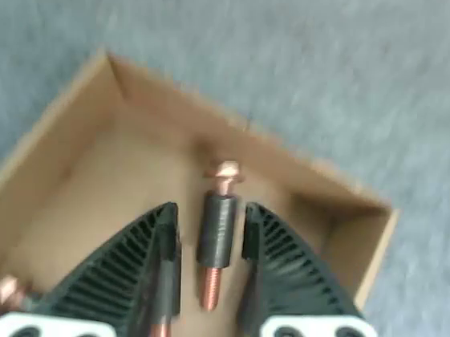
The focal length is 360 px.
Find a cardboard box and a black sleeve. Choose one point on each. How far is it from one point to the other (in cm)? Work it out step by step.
Cardboard box: pixel (62, 152), depth ≈ 18.0 cm
Black sleeve: pixel (217, 229), depth ≈ 18.0 cm
Difference in the image plane ≈ 8.6 cm
Depth difference = 18.0 - 18.0 = 0.0 cm
Total distance = √(difference in the image plane² + depth difference²) = √(8.6² + 0.0²) = 8.6 cm
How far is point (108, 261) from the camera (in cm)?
9.4
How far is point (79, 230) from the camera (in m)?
0.193
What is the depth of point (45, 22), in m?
0.229
